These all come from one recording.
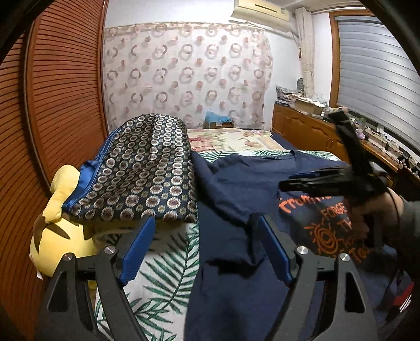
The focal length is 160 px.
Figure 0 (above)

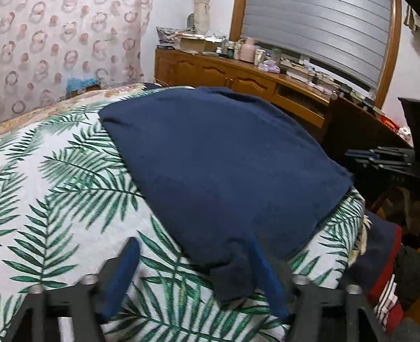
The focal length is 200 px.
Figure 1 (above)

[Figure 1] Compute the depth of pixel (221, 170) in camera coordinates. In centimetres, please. 19.5
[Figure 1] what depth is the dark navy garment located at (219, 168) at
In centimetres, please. 19.6
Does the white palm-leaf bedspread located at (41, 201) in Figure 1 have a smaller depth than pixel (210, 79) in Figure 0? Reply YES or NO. YES
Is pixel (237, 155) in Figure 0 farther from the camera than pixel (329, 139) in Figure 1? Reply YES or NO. NO
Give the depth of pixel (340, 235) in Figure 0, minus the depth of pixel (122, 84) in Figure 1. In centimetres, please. -161.9
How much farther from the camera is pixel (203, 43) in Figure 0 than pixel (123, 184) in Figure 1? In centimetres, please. 130.1
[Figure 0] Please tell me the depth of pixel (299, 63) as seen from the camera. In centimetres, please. 173.2
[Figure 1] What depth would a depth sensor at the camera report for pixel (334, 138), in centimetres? 71.4
